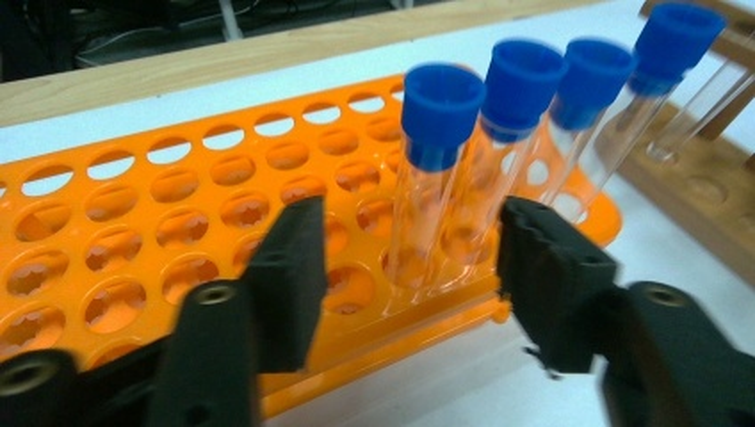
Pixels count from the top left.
Someone wants to drag the orange plastic rack @ (x=139, y=212) to the blue cap @ (x=444, y=89). Do they drag it right or left in the picture?
Right.

Does the orange plastic rack @ (x=139, y=212) have to move farther from or closer to the camera to get to the blue cap @ (x=444, y=89)?
Closer.

The orange plastic rack @ (x=139, y=212) won't move. To reach it, does the blue cap @ (x=444, y=89) go up or down in the image?
Down.

Does the blue cap @ (x=444, y=89) measure under 2.8cm across?
Yes.

